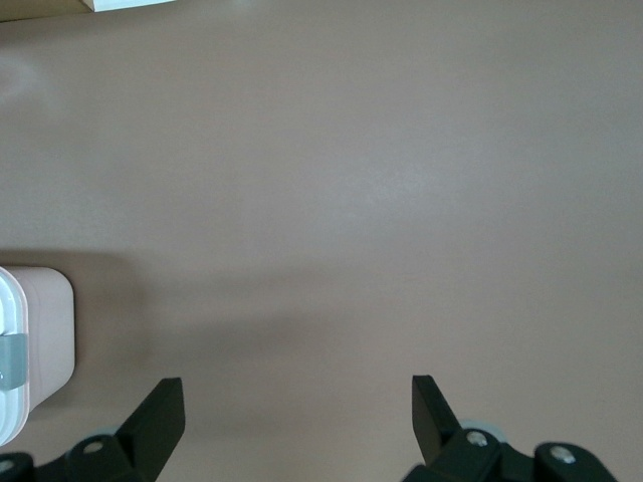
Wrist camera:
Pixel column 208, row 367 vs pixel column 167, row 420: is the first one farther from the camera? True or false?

true

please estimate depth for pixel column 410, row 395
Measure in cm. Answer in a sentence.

The camera is separated from pixel column 410, row 395 by 60.6 cm.

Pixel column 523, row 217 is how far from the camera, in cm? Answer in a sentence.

The depth of pixel column 523, row 217 is 58.7 cm.

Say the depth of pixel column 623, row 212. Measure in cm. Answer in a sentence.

The estimated depth of pixel column 623, row 212 from the camera is 58.2 cm.

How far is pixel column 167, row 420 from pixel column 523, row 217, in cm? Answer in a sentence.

The vector from pixel column 167, row 420 to pixel column 523, row 217 has a length of 58.5 cm.

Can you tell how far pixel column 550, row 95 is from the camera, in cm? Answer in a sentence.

The range from the camera to pixel column 550, row 95 is 57.6 cm.

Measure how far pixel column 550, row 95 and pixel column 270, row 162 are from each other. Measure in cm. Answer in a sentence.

distance from pixel column 550, row 95 to pixel column 270, row 162 is roughly 43.1 cm

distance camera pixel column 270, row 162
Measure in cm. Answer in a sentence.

In camera coordinates, pixel column 270, row 162 has a depth of 59.4 cm.

